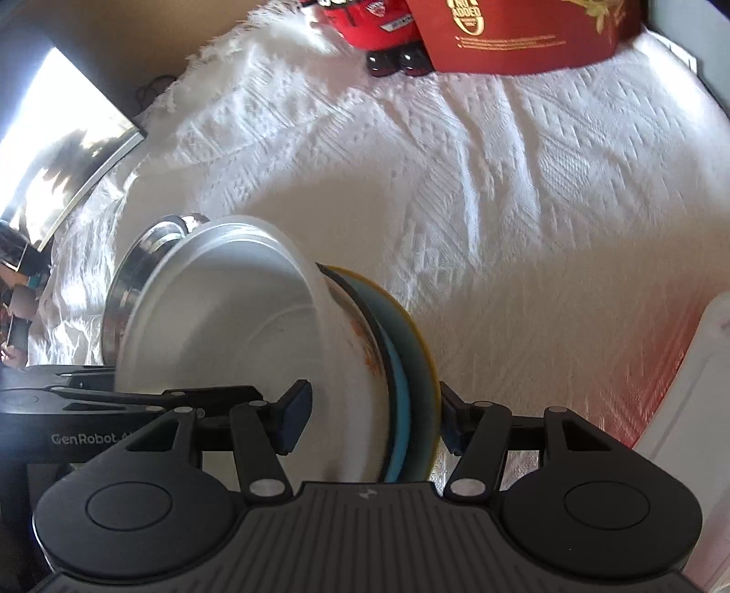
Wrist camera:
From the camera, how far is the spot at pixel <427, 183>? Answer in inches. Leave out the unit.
9.5
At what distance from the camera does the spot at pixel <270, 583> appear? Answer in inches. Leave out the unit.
1.3
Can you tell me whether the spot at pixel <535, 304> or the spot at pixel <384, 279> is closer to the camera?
spot at pixel <535, 304>
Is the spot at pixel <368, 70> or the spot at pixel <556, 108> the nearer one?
spot at pixel <556, 108>
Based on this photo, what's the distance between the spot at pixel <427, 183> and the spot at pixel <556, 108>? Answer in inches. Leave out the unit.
5.2
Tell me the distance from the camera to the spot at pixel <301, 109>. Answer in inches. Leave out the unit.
12.8
